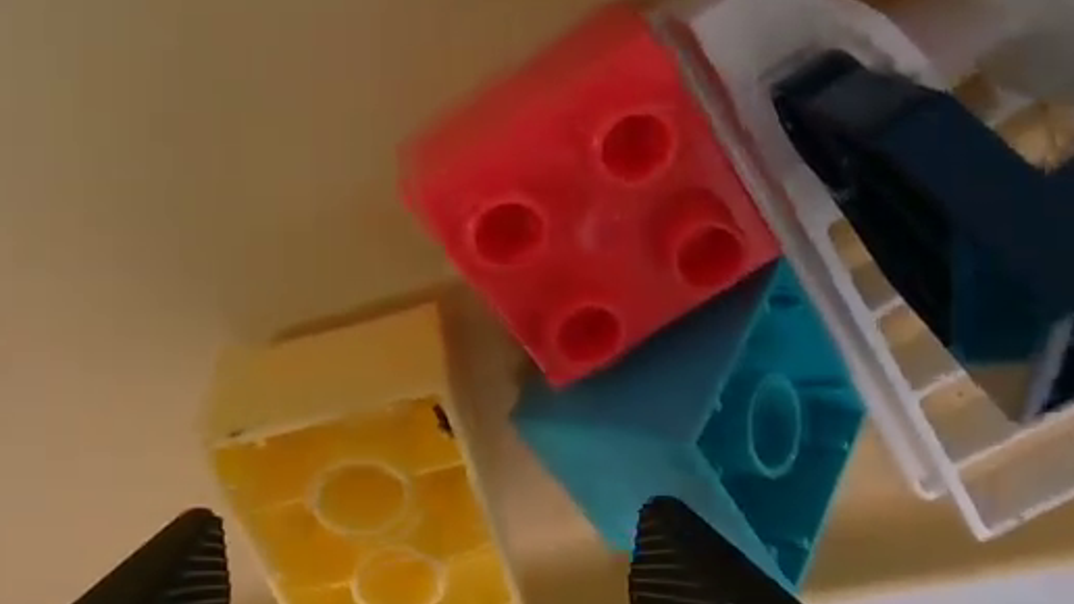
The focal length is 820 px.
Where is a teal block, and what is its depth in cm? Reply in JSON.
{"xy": [756, 421], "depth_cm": 10.5}
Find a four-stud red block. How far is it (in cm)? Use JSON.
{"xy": [579, 207], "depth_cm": 9.2}
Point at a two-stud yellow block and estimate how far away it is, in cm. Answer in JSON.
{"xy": [373, 519], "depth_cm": 10.9}
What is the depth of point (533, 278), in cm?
9.5
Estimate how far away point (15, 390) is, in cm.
12.3
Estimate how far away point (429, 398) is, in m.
0.102
